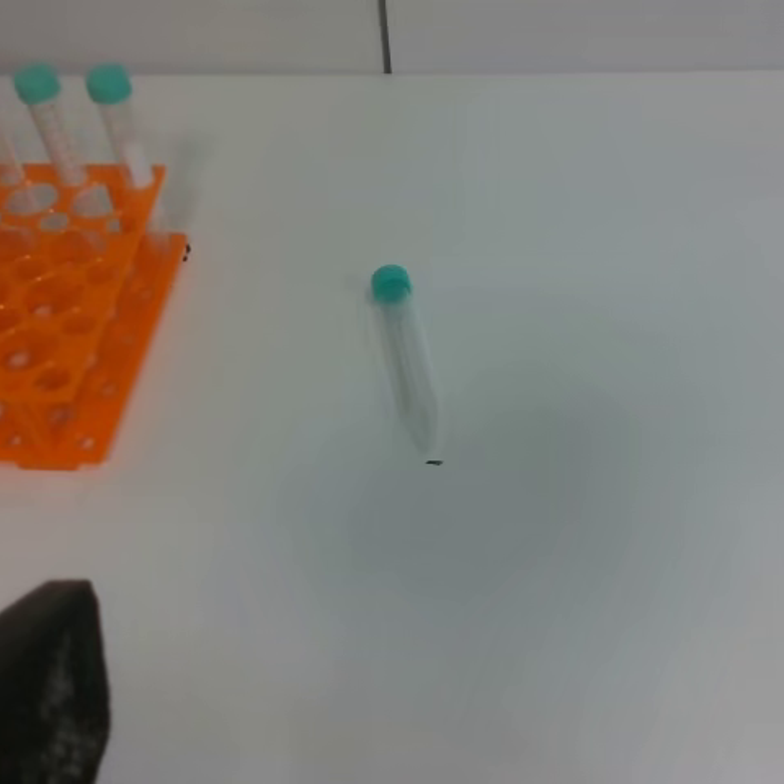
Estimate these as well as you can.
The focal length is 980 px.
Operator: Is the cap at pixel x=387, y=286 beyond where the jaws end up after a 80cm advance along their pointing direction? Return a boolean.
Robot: false
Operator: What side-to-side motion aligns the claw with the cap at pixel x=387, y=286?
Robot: My estimate is 2.6cm left.
